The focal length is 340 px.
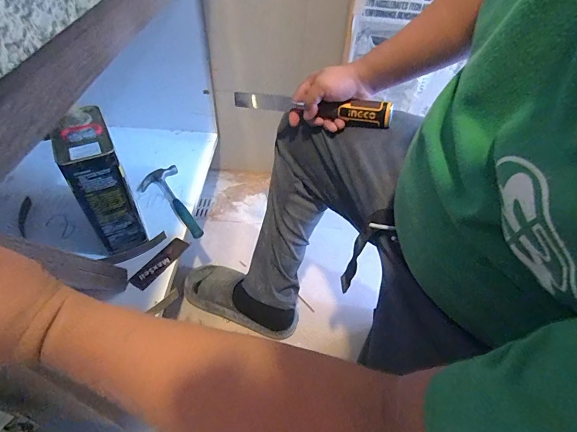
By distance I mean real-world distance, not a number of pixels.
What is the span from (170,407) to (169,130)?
0.934 metres

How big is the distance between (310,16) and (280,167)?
407 mm

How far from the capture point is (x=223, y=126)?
1014 mm

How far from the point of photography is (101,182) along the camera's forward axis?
1.914 ft

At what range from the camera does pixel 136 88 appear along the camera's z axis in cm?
88.9

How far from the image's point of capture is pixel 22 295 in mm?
209

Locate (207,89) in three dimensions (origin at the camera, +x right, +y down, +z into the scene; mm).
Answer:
(-225, -352, 936)

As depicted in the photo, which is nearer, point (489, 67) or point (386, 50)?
point (489, 67)

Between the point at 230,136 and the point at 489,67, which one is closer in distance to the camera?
the point at 489,67

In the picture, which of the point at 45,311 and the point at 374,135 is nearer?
the point at 45,311

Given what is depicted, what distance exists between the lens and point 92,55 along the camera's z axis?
0.372 meters

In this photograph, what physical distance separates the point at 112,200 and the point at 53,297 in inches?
17.50

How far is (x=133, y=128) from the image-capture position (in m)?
0.965

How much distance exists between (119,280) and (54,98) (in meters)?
0.436

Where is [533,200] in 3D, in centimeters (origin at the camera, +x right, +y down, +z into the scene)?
(13.0, -0.8, 17.9)

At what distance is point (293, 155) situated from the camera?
63.7 cm

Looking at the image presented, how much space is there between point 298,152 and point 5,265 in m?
0.482

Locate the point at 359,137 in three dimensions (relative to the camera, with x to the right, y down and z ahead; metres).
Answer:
(0.114, -0.125, 0.539)

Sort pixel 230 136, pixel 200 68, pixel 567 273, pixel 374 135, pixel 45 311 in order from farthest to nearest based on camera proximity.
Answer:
pixel 230 136, pixel 200 68, pixel 374 135, pixel 45 311, pixel 567 273

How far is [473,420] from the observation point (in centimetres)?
14.4

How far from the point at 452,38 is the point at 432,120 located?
0.230 m

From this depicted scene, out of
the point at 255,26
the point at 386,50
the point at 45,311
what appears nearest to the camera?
the point at 45,311

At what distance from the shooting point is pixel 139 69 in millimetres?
848
